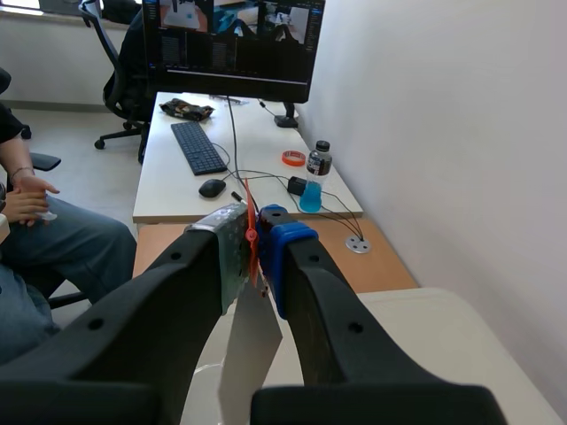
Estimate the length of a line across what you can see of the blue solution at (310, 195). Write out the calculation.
Real span ≈ 9.3 cm
Endpoints: (310, 181), (310, 212)
Apparent span = 212 − 181 = 31 px
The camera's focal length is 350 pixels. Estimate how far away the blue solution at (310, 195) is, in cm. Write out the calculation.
Distance = focal length × real span / apparent span = 350 × 9.3 / 31 = 105.0 cm
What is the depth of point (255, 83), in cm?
130.4
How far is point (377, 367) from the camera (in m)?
0.056
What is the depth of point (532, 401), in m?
0.442
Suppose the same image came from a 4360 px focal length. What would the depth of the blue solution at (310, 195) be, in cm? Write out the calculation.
Distance = focal length × real span / apparent span = 4360 × 9.3 / 31 = 1308.0 cm
